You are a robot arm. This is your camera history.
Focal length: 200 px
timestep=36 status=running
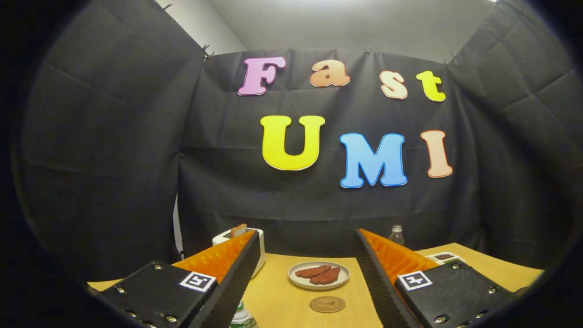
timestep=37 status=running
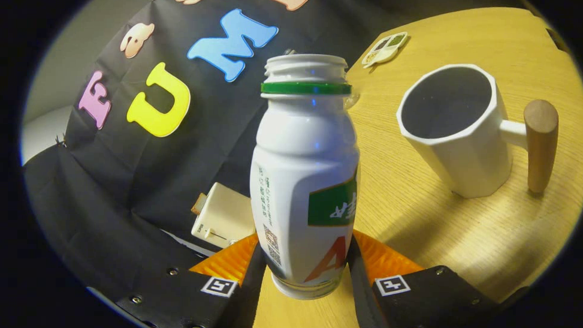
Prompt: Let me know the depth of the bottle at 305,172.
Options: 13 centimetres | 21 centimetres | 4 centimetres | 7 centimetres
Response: 7 centimetres

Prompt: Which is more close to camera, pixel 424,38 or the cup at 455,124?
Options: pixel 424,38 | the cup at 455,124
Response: the cup at 455,124

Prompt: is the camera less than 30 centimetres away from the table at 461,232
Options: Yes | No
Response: Yes

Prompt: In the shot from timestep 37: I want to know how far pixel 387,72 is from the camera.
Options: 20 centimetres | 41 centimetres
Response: 41 centimetres

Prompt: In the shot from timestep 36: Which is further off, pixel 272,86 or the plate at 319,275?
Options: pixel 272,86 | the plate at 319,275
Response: pixel 272,86

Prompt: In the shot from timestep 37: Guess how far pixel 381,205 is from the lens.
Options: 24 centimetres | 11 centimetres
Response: 24 centimetres

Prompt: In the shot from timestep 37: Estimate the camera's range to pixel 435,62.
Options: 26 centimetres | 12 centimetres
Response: 26 centimetres

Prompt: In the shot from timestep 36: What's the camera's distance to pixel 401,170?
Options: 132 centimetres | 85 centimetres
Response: 85 centimetres

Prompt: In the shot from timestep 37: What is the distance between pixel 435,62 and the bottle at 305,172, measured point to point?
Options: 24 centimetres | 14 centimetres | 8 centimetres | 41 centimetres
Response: 41 centimetres

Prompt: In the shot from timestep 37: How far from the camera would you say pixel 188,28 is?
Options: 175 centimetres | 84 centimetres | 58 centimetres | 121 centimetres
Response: 58 centimetres

